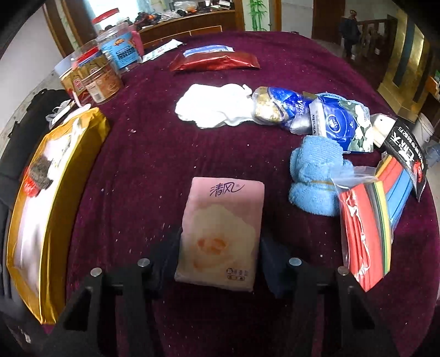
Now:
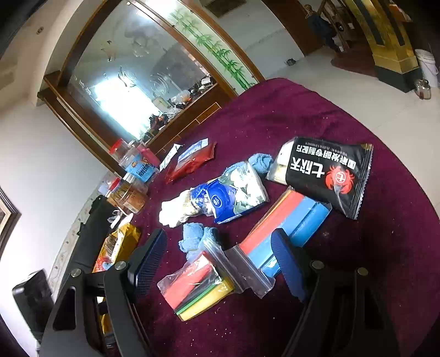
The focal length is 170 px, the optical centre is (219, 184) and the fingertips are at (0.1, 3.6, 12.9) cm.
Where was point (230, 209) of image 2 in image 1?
[348, 142]
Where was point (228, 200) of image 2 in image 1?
[348, 131]
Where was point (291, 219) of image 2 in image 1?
[401, 183]
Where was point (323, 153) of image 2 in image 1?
[415, 147]
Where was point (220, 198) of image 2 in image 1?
[340, 123]
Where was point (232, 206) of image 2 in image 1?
[349, 140]
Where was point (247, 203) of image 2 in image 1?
[361, 145]
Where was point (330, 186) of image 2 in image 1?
[415, 172]
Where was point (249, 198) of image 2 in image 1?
[364, 141]
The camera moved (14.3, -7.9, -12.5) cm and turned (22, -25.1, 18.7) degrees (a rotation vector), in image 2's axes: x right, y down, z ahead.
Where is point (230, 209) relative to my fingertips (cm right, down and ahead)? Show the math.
Match in image 1: (348, 142)
Lens distortion: too large to triangulate
Depth ≈ 20.6 cm
Right of the camera = (x - centre x) * depth / focal length = (230 - 219) * 20.6 / 170 = 1.3 cm
Down from the camera = (y - centre y) * depth / focal length = (209 - 184) * 20.6 / 170 = 3.0 cm
From the fingertips = (right, down, depth) - fingertips = (1.3, 3.0, 20.6) - (0.1, 3.6, 12.9) = (1.2, -0.6, 7.7) cm
Would the fingertips close on that exact spot? no
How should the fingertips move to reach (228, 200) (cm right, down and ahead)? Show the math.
Match in image 1: (348, 131)
Lens distortion: too large to triangulate
Depth ≈ 20.7 cm
Right of the camera = (x - centre x) * depth / focal length = (228 - 219) * 20.7 / 170 = 1.1 cm
Down from the camera = (y - centre y) * depth / focal length = (200 - 184) * 20.7 / 170 = 1.9 cm
From the fingertips = (right, down, depth) - fingertips = (1.1, 1.9, 20.7) - (0.1, 3.6, 12.9) = (1.0, -1.7, 7.8) cm
Would the fingertips close on that exact spot? no
